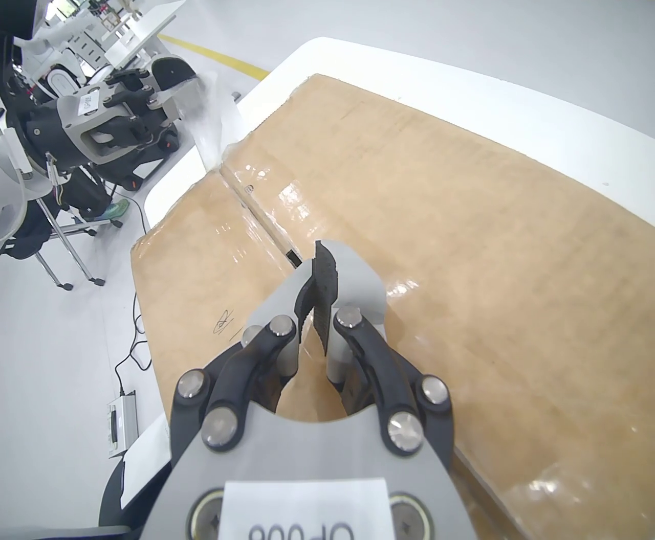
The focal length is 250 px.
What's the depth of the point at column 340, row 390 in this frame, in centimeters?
Approximately 9.4 cm.

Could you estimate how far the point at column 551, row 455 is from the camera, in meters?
Roughly 0.068 m.

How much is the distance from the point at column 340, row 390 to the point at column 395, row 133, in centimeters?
Straight line: 14.5 cm.

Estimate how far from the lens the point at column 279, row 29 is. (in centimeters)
Roughly 202.8 cm from the viewpoint.

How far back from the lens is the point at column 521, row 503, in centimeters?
I'd say 6.5 cm.

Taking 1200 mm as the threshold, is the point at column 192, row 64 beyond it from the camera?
yes

